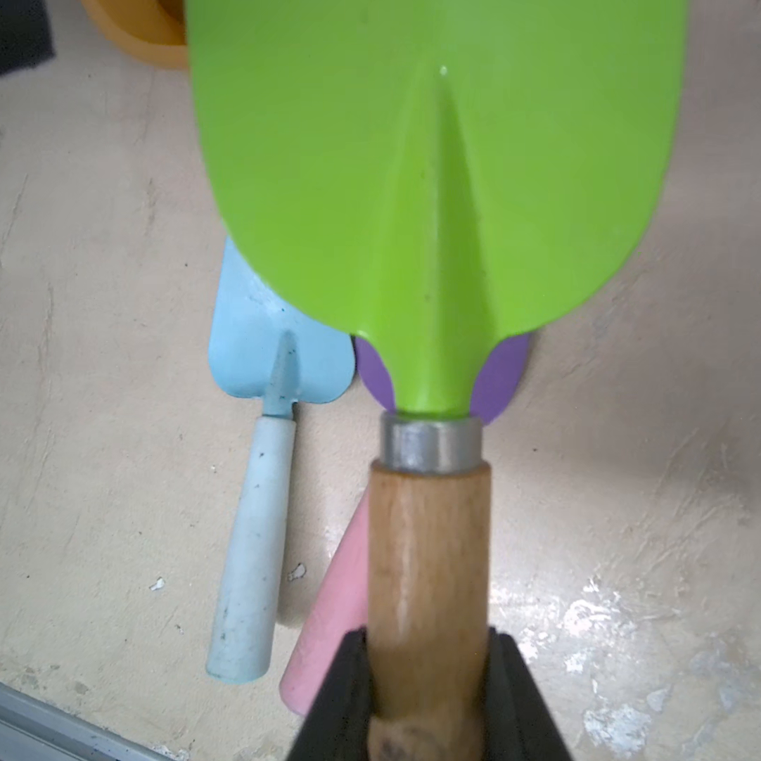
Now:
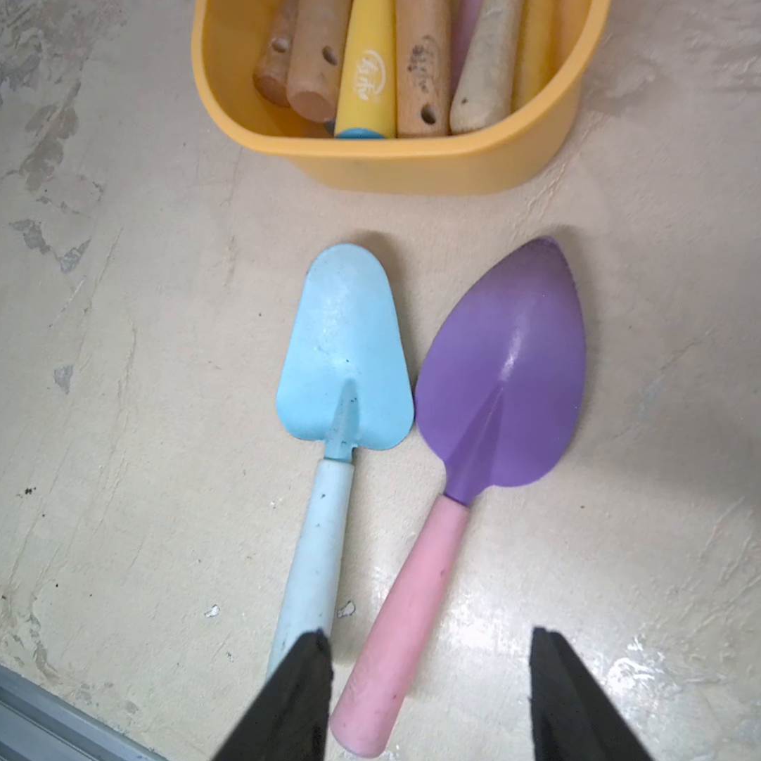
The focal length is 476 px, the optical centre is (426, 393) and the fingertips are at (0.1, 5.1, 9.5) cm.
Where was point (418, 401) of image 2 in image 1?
[358, 350]
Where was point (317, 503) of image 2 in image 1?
[256, 463]
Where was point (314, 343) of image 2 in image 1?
[245, 292]
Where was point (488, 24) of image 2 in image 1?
out of view
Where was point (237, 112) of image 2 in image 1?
[139, 28]
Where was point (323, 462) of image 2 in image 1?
[260, 419]
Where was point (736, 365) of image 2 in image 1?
[689, 291]
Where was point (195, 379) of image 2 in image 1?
[121, 339]
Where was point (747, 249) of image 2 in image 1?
[700, 165]
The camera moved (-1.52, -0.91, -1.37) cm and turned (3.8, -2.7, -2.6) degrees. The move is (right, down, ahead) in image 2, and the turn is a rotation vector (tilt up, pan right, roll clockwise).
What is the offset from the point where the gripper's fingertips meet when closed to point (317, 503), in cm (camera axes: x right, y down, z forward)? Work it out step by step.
Same point in image 1: (256, 463)
Lens distortion: small
With the camera's turn undone = (256, 463) rotated by (-3.8, 2.7, 2.6) degrees = (275, 487)
Shift in x = 275 - 317 = -42 px
Pixels from centre = 275 - 426 = -151 px
Depth = (focal length × move right - pixels from centre × move ahead) / shift = (476 × (-1.52) - (-151) × (-1.37)) / (-42) = (-723.52 - 206.87) / (-42) = -930.39 / (-42) = 22.2 cm
Right of the camera ≈ -5.1 cm
Down from the camera ≈ 4.8 cm
Offset = (right, down, depth) - fingertips = (-5.1, 4.8, 22.2) - (0.1, 5.1, 9.5) = (-5.2, -0.3, 12.7) cm
Between the fingers? no
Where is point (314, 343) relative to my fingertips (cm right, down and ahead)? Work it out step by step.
Same point in image 1: (245, 292)
Lens distortion: small
With the camera's turn undone = (245, 292) rotated by (-3.8, 2.7, 2.6) degrees = (276, 319)
Shift in x = 276 - 314 = -38 px
Pixels from centre = 276 - 426 = -150 px
Depth = (focal length × move right - pixels from centre × move ahead) / shift = (476 × (-1.52) - (-150) × (-1.37)) / (-38) = (-723.52 - 205.5) / (-38) = -929.02 / (-38) = 24.4 cm
Right of the camera ≈ -5.8 cm
Down from the camera ≈ -2.4 cm
Offset = (right, down, depth) - fingertips = (-5.8, -2.4, 24.4) - (0.1, 5.1, 9.5) = (-5.9, -7.5, 14.9) cm
Between the fingers? no
